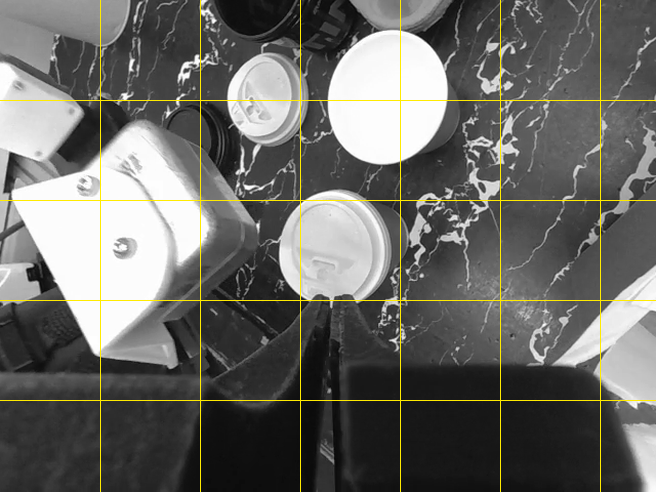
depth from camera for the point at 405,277 The z-distance from the camera to the point at 405,277 is 411mm.
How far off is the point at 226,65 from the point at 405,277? Between the point at 405,277 and the point at 226,65, the distance is 296mm.
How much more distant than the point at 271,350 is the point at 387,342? Depth-wise, the point at 387,342 exceeds the point at 271,350 by 334mm.
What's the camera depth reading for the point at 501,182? The camera sees the point at 501,182 at a depth of 358mm.
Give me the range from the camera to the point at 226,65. The distance from the camera to the point at 226,65 is 483mm.
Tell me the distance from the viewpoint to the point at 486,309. The estimated depth of the point at 486,309 from the camera is 377mm.
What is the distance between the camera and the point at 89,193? Looking through the camera, the point at 89,193 is about 111mm away.
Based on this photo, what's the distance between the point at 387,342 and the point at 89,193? As the crow flies, the point at 387,342 to the point at 89,193 is 355mm.
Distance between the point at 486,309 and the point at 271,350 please The distance from the point at 486,309 to the point at 271,350 is 321mm.
